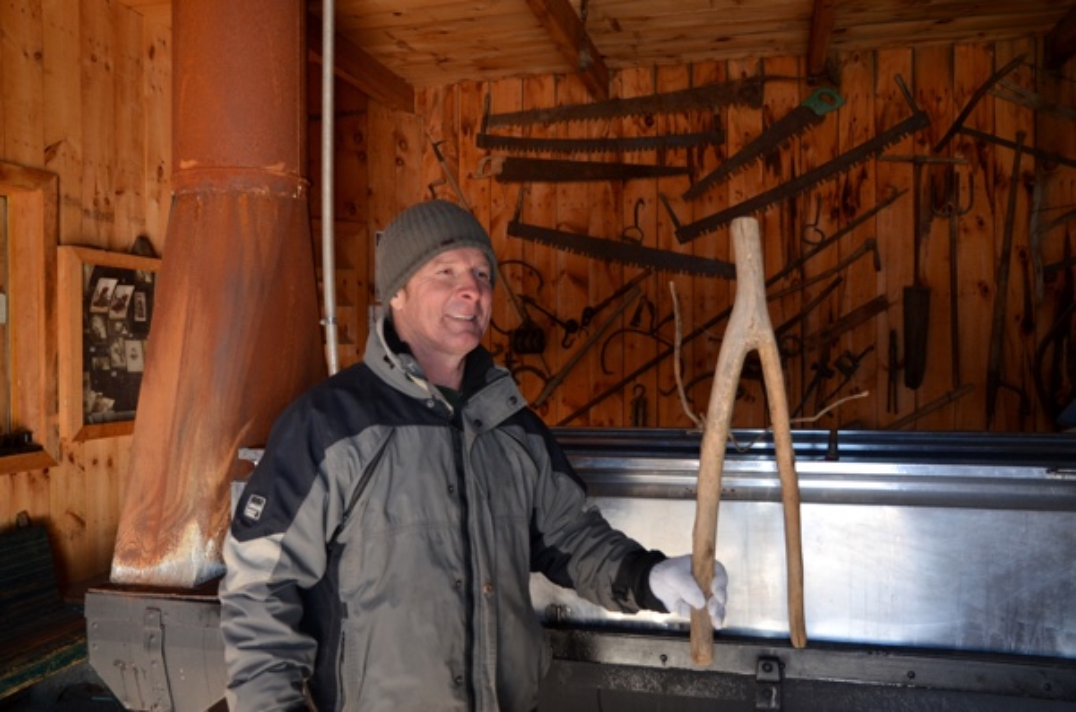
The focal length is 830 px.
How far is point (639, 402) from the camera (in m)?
4.60
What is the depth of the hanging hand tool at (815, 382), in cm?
434.4
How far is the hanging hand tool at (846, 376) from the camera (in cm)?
430.1
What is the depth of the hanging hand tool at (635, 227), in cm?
466.0
